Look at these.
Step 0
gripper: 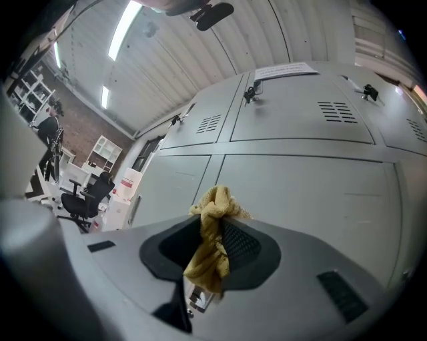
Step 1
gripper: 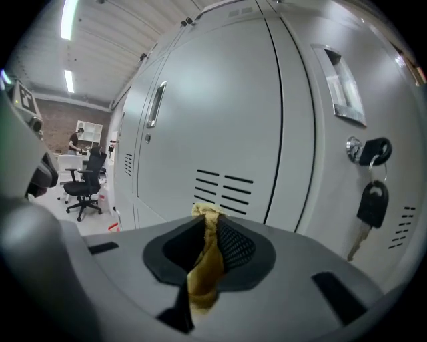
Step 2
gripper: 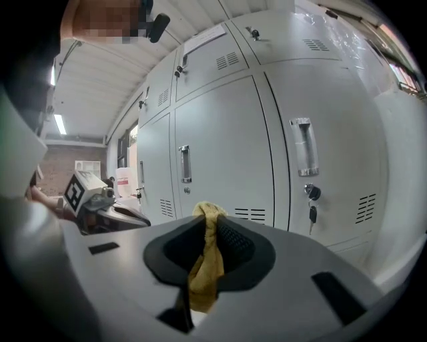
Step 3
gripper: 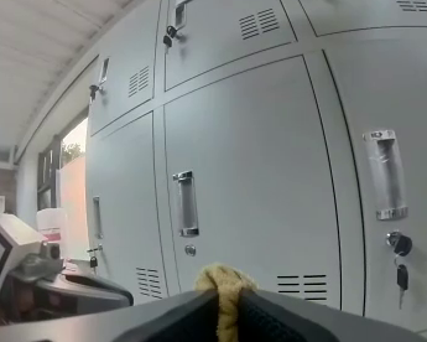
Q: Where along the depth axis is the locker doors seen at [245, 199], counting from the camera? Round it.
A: Approx. 26 centimeters.
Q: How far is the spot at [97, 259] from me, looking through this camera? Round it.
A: Approx. 43 centimeters.
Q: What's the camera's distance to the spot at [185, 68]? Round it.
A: Approx. 36 centimeters.
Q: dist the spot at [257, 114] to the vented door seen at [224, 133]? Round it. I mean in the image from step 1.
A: Approx. 4 centimeters.
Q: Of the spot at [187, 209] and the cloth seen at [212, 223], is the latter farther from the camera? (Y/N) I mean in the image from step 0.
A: N.
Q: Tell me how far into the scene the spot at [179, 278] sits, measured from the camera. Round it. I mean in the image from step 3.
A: Approx. 30 centimeters.
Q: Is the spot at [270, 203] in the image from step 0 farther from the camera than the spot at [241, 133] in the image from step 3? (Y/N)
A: N.
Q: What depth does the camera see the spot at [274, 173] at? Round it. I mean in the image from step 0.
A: Approx. 12 centimeters.
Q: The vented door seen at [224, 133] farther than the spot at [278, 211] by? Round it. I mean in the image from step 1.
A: Approx. 3 centimeters.
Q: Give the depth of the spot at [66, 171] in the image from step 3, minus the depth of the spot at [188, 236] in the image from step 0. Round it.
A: 224 centimeters.
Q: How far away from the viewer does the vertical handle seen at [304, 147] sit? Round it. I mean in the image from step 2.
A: Approx. 15 centimeters.
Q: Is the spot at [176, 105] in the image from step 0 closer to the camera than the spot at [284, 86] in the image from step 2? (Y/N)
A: N.
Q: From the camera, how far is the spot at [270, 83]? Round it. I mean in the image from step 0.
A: Approx. 22 centimeters.
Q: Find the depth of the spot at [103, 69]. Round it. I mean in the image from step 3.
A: Approx. 55 centimeters.
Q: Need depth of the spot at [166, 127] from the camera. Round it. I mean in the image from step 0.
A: Approx. 239 centimeters.
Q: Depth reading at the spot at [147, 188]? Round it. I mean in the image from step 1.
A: Approx. 18 centimeters.
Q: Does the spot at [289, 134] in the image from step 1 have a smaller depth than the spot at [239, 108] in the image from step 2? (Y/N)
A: Y.
